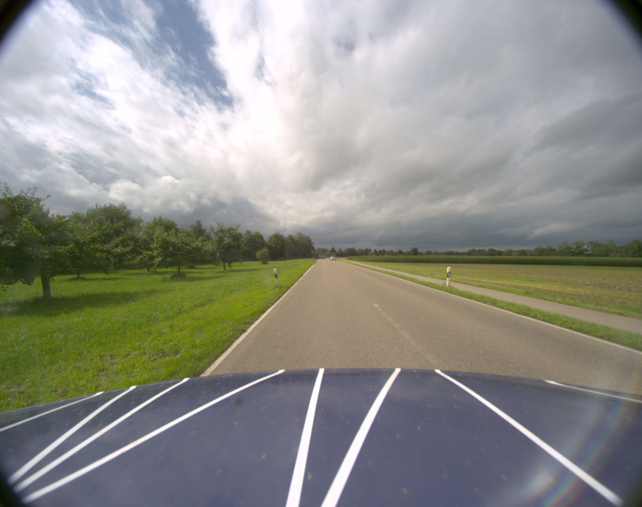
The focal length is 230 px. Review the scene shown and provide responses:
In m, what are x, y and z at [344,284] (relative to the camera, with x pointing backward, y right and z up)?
(-12.41, 1.20, -1.57)

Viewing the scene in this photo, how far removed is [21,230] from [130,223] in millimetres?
39006

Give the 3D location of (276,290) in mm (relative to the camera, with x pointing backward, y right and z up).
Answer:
(-10554, -2153, -1602)

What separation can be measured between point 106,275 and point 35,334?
2720cm

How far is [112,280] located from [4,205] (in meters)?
13.6

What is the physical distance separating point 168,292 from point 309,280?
8.11 meters

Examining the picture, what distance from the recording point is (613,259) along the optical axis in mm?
77328

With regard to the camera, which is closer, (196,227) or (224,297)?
(224,297)

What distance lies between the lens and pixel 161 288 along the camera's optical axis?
15779 millimetres

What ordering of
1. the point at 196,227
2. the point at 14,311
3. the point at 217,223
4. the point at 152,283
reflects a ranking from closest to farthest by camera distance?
the point at 14,311
the point at 152,283
the point at 217,223
the point at 196,227

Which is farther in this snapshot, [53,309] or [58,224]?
[58,224]

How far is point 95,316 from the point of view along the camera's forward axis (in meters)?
7.64

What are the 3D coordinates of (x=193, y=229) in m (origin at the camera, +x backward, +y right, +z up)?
(-59.96, -34.15, 6.98)

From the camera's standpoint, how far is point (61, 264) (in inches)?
385

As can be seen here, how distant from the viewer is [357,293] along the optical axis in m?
9.51

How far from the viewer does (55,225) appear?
1018cm

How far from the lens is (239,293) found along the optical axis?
1105 centimetres

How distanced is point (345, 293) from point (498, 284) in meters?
15.4

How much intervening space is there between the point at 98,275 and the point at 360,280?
30186mm

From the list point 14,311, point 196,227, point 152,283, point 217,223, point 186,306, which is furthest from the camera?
point 196,227

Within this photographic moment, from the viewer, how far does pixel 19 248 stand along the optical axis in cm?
904

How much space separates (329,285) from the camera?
12044 mm
